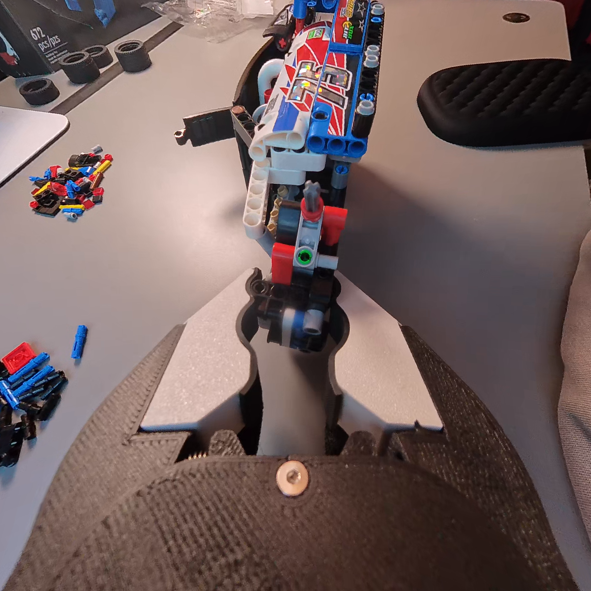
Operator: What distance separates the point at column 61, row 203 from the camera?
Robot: 256 millimetres.
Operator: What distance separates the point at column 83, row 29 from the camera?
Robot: 410 millimetres.
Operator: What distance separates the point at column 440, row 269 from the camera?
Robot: 202 millimetres.
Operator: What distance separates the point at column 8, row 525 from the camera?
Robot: 141 millimetres.
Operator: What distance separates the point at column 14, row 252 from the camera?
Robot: 235 millimetres.
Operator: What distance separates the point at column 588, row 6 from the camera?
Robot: 635 millimetres.
